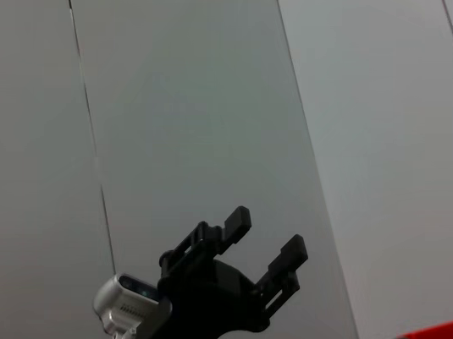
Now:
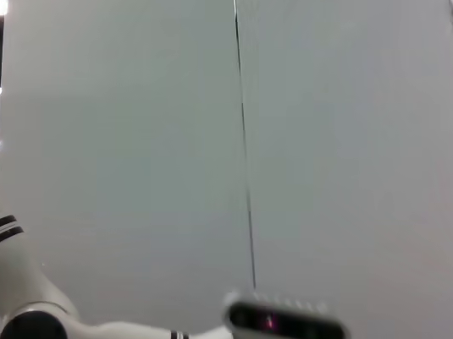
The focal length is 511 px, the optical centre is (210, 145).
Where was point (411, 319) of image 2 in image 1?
[256, 258]
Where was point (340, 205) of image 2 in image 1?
[186, 164]
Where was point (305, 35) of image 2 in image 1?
[139, 1]
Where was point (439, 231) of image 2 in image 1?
[273, 177]
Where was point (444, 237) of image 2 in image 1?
[279, 181]
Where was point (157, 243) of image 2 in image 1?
[2, 222]
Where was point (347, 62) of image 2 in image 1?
[182, 28]
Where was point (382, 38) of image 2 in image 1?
[211, 4]
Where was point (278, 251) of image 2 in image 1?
[130, 214]
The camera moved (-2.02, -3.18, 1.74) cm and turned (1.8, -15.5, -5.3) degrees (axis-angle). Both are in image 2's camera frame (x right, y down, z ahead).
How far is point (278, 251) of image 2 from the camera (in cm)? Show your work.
Match in image 1: (130, 214)
Lens distortion: small
Corrected for the turn = (130, 214) rotated by (-1.8, 15.5, 5.3) degrees = (262, 229)
Parallax in y = 229 - 251 = -22 px
Pixels from centre = 229 - 145 = 84 px
Depth = (focal length * move down - pixels from centre * move ahead) / parallax = (511 * (-3.18) - 84 * 1.74) / (-22) = (-1624.98 - 146.16) / (-22) = -1771.14 / (-22) = 80.5 cm
